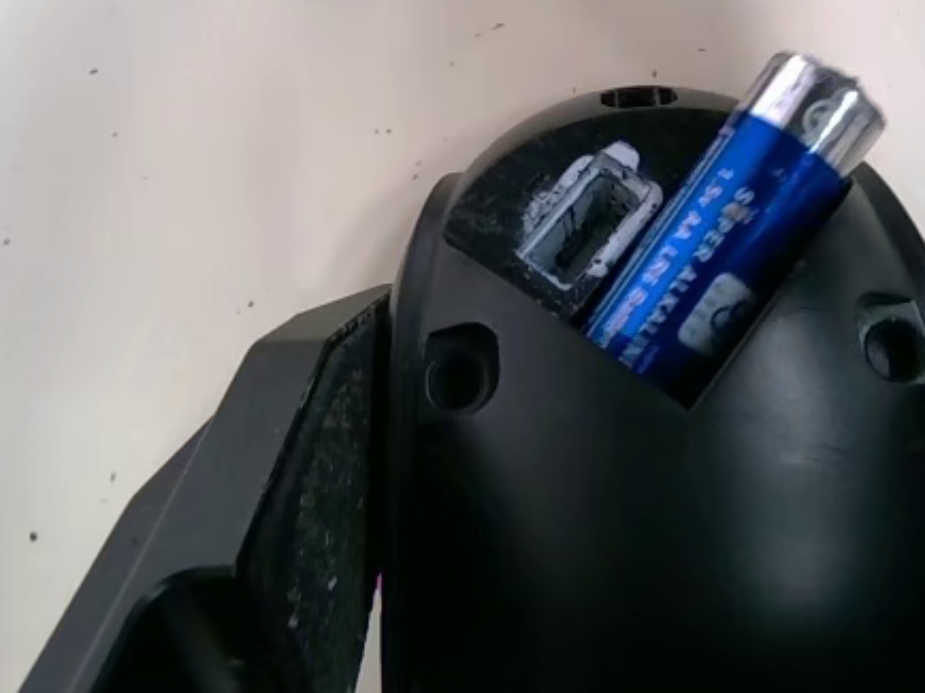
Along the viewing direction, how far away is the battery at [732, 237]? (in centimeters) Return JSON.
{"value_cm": 7.9}

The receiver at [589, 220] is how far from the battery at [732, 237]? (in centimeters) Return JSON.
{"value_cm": 1.4}

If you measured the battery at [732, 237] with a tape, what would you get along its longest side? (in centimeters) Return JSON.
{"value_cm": 3.6}

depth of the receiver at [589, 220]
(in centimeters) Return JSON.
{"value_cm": 8.3}

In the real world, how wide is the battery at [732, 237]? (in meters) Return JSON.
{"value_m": 0.012}

